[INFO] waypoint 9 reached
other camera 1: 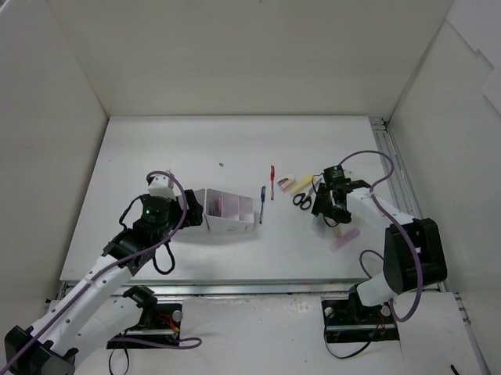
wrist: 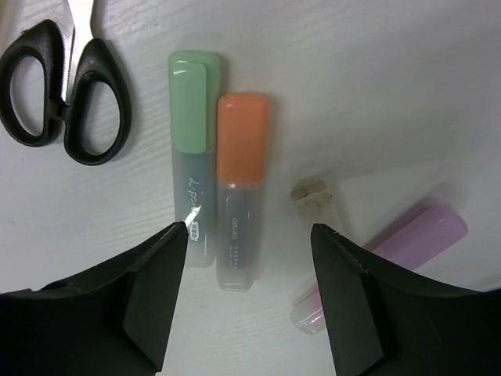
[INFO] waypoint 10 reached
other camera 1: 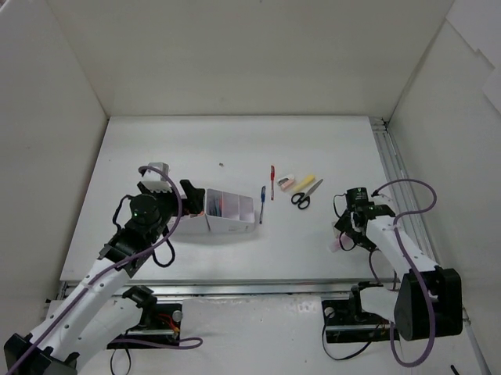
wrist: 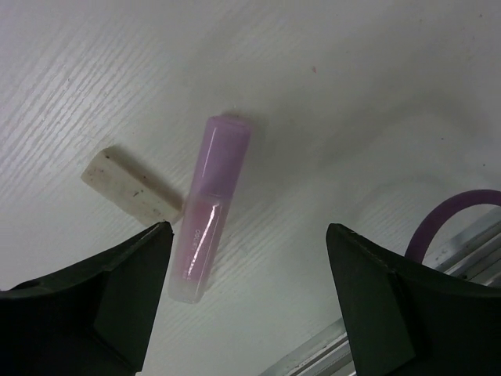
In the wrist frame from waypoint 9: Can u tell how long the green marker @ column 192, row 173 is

Roughly 11.7cm.

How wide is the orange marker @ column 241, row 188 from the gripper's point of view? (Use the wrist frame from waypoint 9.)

Somewhere near 2.3cm.

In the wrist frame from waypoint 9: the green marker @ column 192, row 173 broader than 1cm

Yes

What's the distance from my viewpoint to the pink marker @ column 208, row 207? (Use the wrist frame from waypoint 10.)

The camera is 17.1cm from the pink marker @ column 208, row 207.

